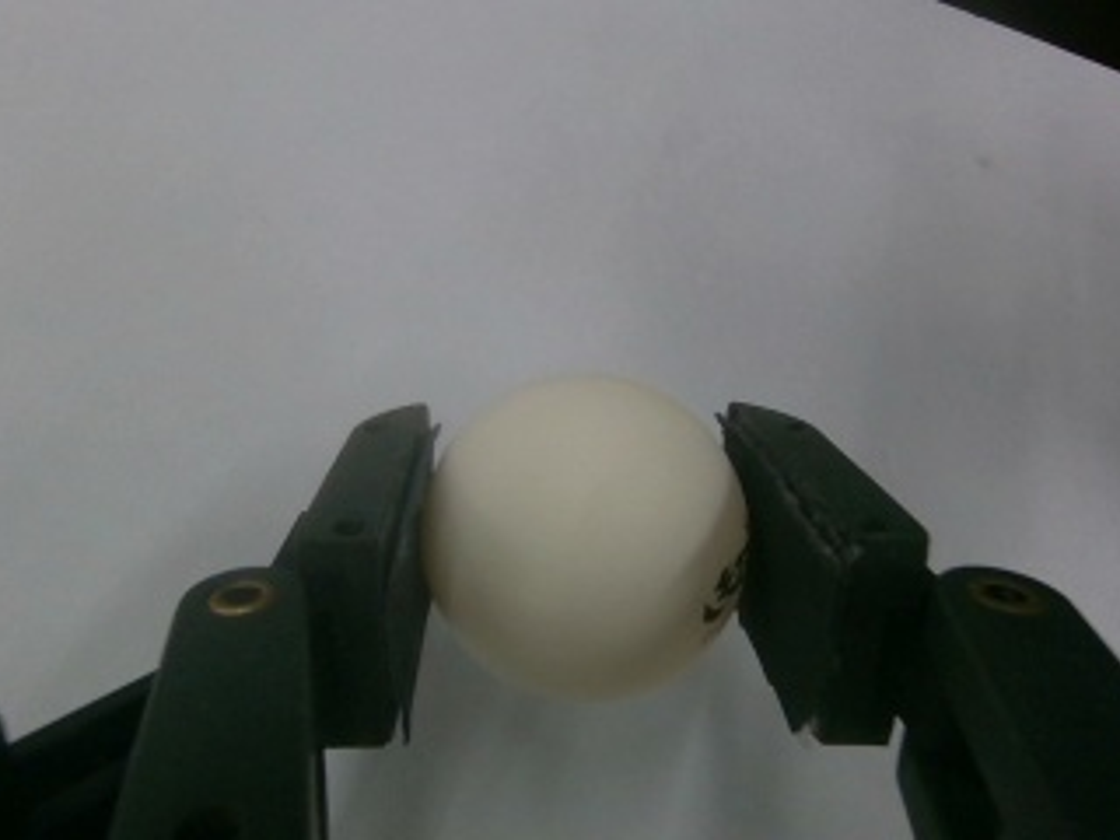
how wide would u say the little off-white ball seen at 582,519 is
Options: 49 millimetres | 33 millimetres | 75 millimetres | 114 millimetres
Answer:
33 millimetres
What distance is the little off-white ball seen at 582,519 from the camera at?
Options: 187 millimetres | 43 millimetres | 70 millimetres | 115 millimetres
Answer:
70 millimetres
